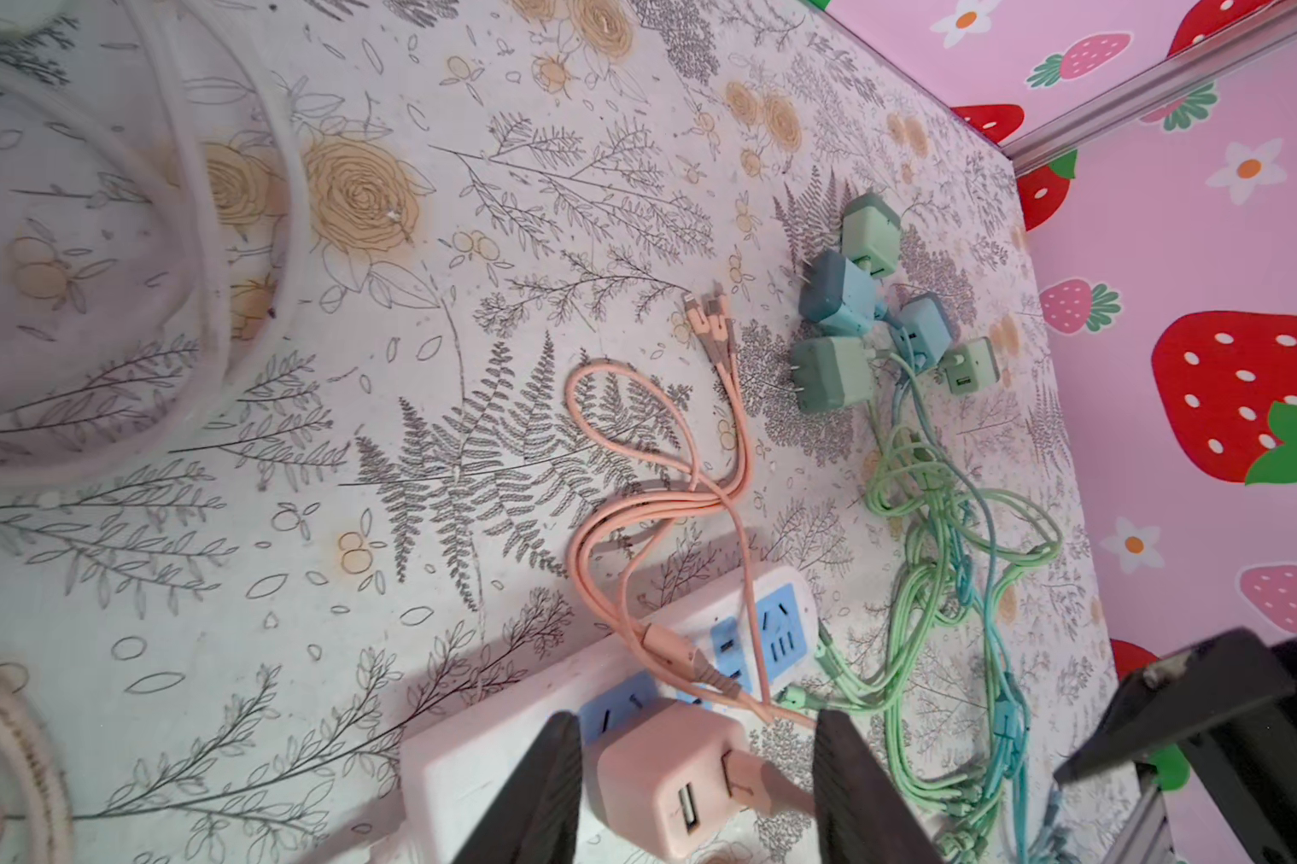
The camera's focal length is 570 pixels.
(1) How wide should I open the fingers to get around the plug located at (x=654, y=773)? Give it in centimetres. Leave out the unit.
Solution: 5.2
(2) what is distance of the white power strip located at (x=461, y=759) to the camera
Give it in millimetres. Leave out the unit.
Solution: 178
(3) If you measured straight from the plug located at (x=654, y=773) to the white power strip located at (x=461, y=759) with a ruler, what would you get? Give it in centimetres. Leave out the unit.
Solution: 6.0
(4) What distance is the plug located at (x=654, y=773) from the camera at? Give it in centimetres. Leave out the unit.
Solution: 17.5
